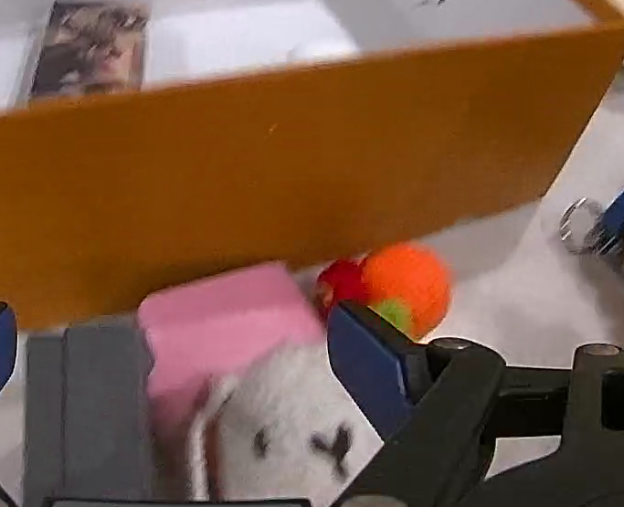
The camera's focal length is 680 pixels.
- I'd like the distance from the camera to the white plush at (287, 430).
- Close to 18.6cm.
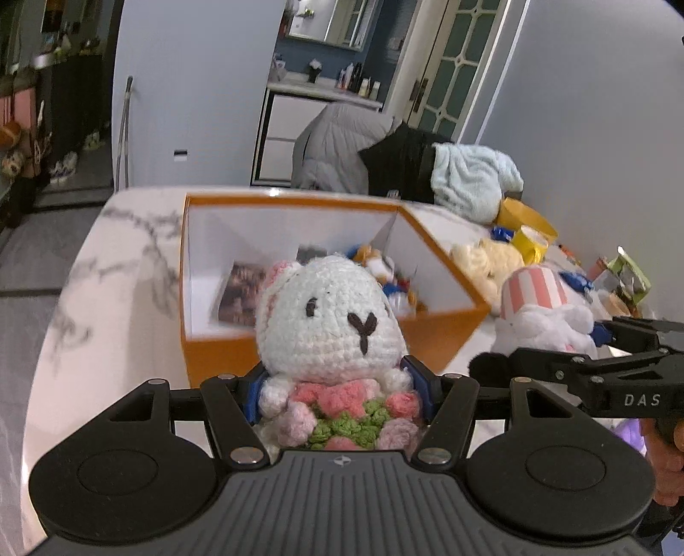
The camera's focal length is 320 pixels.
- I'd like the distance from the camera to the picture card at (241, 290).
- Close to 36.2cm.
